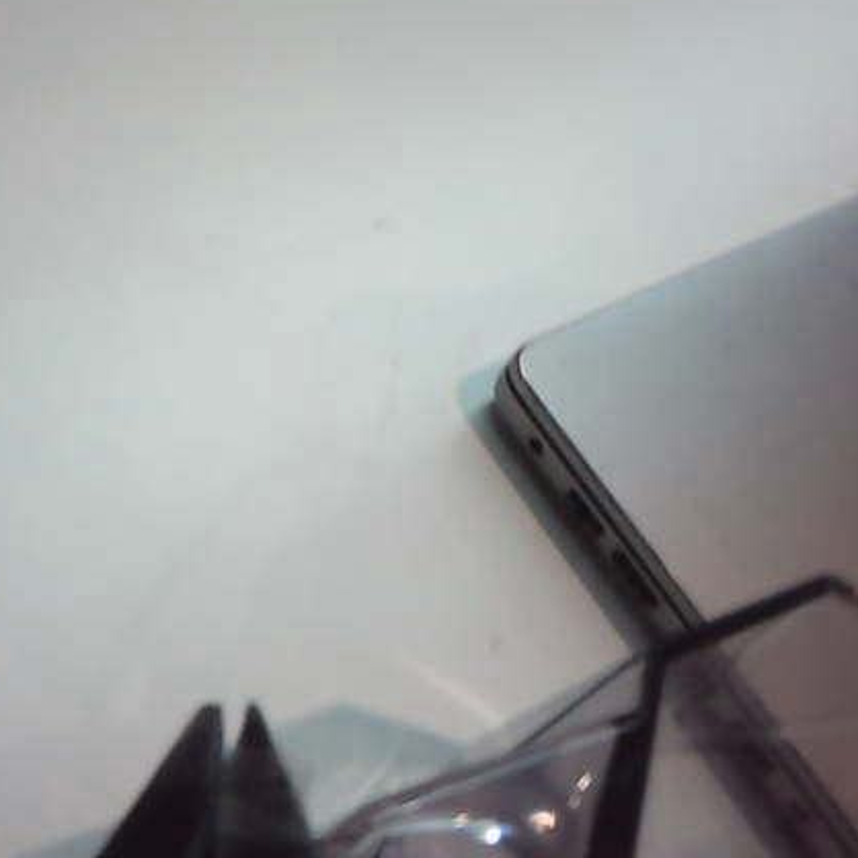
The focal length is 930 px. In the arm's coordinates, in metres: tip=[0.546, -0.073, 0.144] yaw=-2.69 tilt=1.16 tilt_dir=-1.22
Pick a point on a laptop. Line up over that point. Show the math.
Laptop: at (744, 427)
Spot straight below the gripper: below the image
Error right in the image ≈ 0.140 m
Error up in the image ≈ 0.110 m
Image right, in the arm's axes = (cos(yaw), sin(yaw)) = (cos(-2.69), sin(-2.69)) = (-0.900, -0.436)
Image up, in the arm's axes = (-sin(yaw), cos(yaw)) = (0.436, -0.900)
Move = error right × image right + error up × image up = 0.140 × (-0.900, -0.436) + 0.110 × (0.436, -0.900) = (-0.078, -0.160) m
Target = tip + move = (0.546, -0.073) + (-0.078, -0.160) = (0.468, -0.233) m
Distance to move = √((-0.078)² + (-0.160)²) = 0.178 m
Lined up already (within 0.02 m)? 0.178 ≥ 0.02, so no
